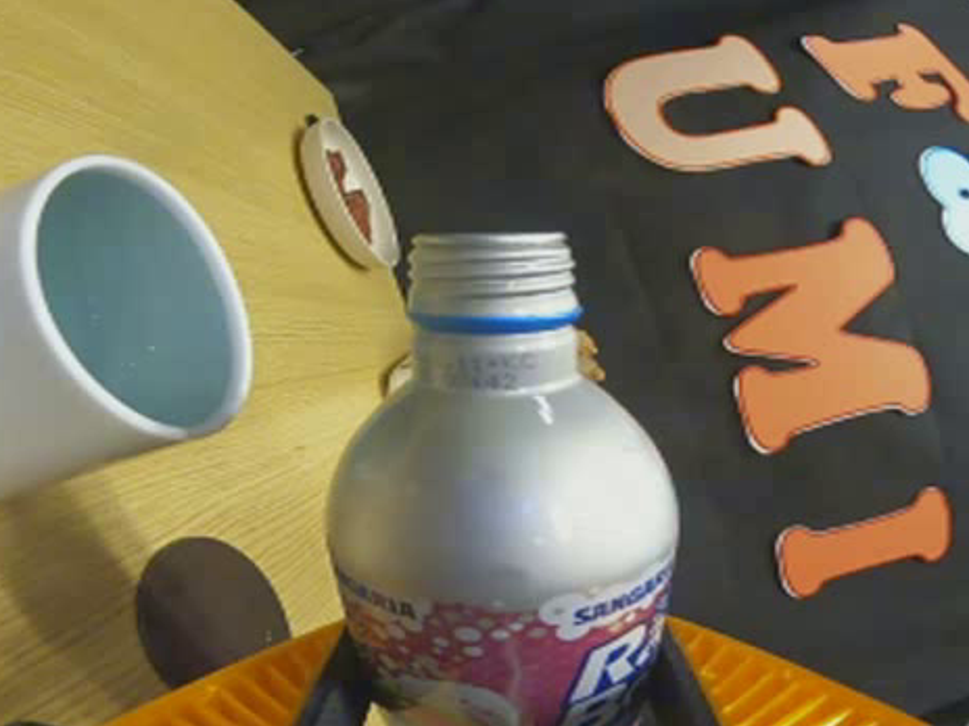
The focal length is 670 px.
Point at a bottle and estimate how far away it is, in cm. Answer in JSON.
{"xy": [504, 551], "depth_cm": 10.0}
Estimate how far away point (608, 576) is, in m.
0.104
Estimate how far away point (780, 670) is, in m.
0.111
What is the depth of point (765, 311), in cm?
74.6
